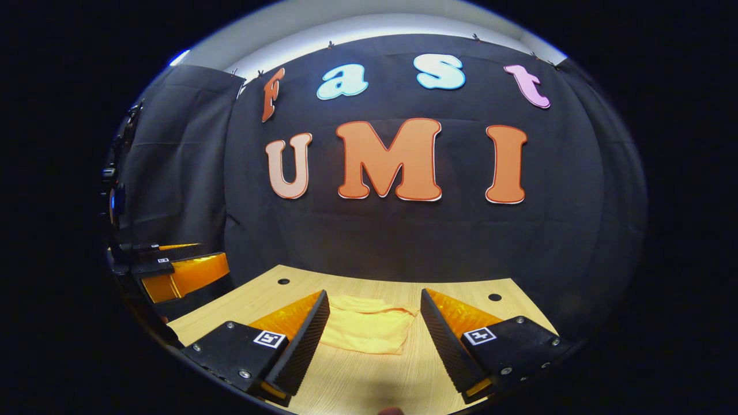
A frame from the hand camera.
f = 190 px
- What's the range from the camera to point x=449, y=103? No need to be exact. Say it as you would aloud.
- Four hundred sixty-eight millimetres
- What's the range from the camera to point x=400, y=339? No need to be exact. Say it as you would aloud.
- Three hundred forty-eight millimetres
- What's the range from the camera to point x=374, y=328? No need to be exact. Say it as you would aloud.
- Four hundred millimetres
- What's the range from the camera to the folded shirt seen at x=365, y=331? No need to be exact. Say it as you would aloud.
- Three hundred eighty-eight millimetres
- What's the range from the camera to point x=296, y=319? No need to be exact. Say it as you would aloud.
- Ninety-eight millimetres
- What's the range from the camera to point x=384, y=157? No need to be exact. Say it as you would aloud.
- Five hundred seventy-four millimetres
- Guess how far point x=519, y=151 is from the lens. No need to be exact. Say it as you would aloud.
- Four hundred thirty-two millimetres
